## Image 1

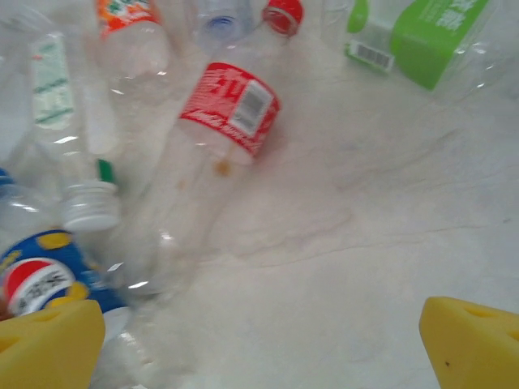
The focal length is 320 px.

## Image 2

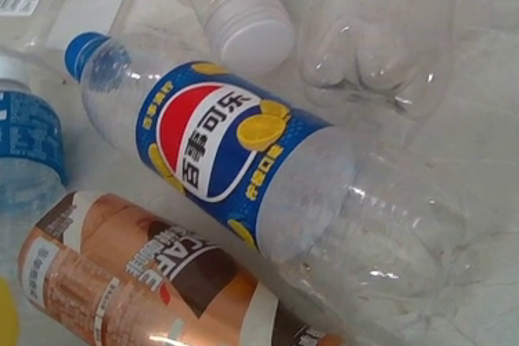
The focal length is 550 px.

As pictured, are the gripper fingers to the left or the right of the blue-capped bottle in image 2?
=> left
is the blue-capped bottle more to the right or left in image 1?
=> left
